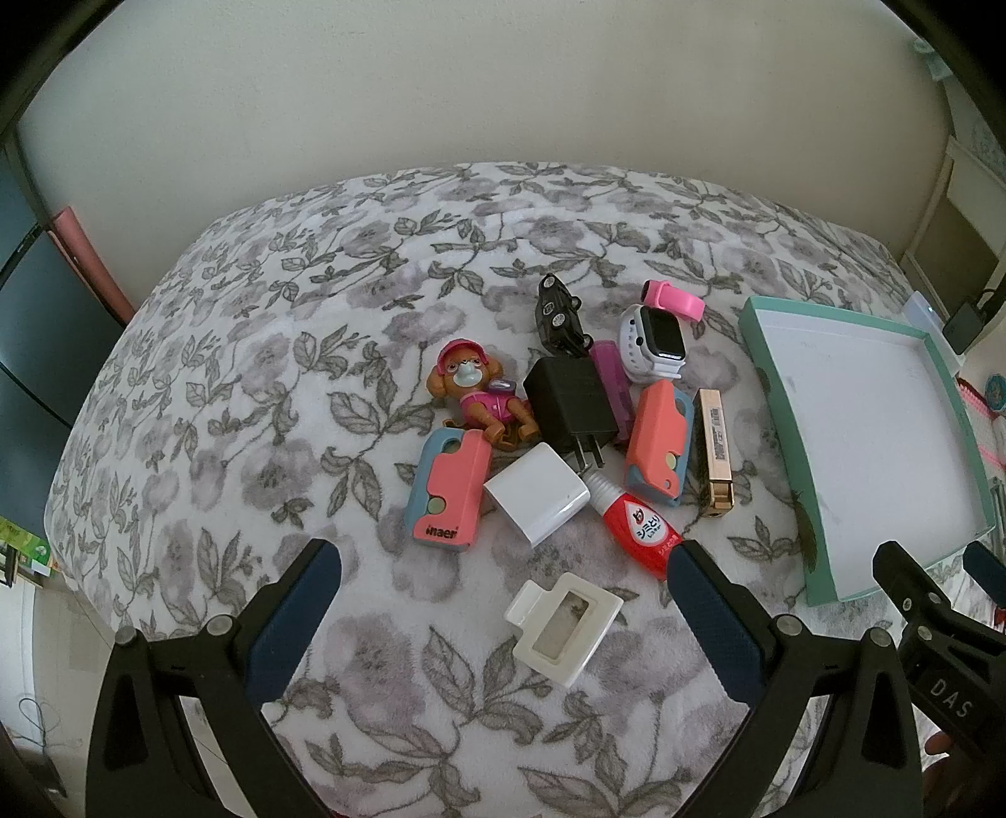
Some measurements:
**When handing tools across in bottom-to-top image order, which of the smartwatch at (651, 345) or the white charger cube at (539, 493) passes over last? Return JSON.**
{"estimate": "the smartwatch"}

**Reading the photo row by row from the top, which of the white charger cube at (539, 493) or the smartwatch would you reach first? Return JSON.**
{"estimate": "the smartwatch"}

